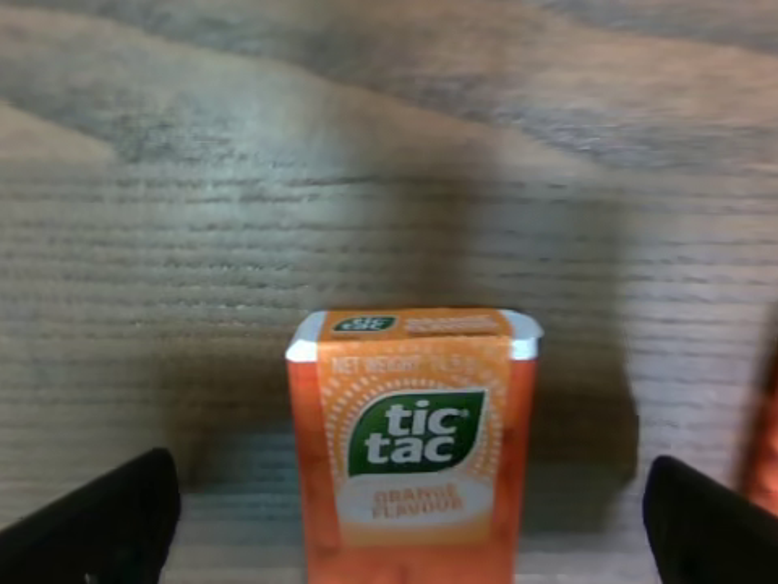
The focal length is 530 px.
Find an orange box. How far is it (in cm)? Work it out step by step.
Pixel: (409, 378)
Edge pixels: (297, 446), (525, 446)
Span in the image = 525 - 297 = 228 px
True span ~ 3.6 cm
Depth = focal length * true span / span in the image = 530 * 3.6 / 228 = 8.4 cm
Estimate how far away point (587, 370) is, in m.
0.094
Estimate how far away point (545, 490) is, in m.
0.101
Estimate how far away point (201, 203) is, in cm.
8.5
